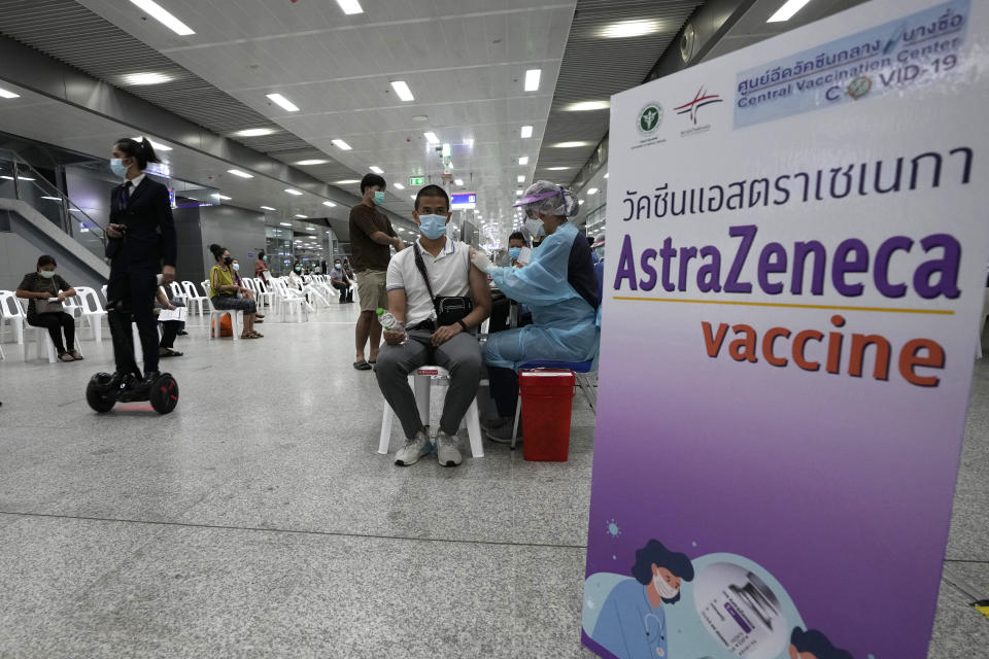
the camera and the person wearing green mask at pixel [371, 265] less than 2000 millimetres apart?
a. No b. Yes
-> a
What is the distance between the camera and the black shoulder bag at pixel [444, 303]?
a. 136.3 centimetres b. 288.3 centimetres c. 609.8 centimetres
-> b
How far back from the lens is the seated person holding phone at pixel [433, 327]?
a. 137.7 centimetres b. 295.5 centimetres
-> b
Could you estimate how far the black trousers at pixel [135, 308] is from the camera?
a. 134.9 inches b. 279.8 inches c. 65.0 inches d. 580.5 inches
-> a
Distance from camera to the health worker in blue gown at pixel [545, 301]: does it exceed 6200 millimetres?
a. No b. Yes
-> a
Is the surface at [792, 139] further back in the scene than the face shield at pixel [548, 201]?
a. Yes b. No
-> b
